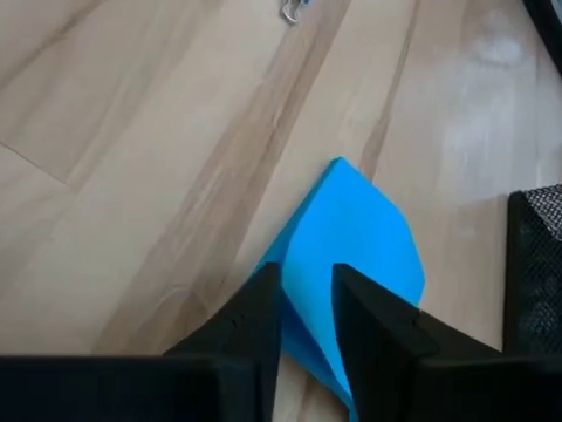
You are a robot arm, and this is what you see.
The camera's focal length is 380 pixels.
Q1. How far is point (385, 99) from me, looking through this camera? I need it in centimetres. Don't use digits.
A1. Eighteen centimetres

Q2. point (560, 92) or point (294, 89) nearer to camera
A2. Point (294, 89)

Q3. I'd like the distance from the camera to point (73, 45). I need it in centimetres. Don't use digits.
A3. Nine centimetres

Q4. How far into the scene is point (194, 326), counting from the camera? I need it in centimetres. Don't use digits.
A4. Ten centimetres

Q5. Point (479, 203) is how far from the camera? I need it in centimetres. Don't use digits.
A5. Twenty-four centimetres

